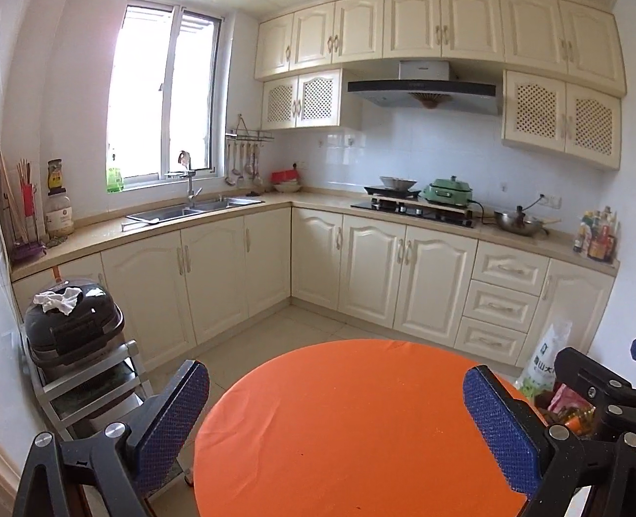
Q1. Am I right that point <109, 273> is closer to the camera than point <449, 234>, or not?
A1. Yep.

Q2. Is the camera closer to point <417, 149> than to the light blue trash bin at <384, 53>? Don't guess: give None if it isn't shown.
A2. None

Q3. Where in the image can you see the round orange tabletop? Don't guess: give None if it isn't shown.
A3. <358, 449>

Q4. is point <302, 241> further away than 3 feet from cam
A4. Yep.

